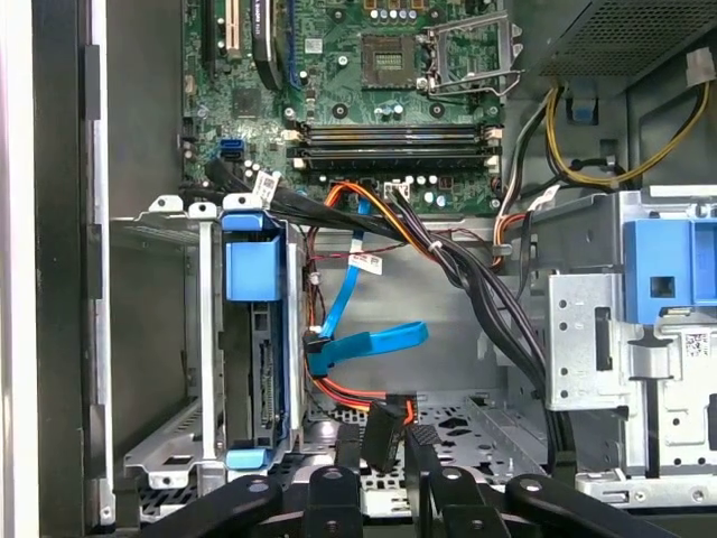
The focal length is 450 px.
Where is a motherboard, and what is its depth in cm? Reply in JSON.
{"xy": [315, 92], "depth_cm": 34.0}
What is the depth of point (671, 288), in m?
0.19
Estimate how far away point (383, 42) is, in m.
0.34
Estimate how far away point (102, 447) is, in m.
0.19
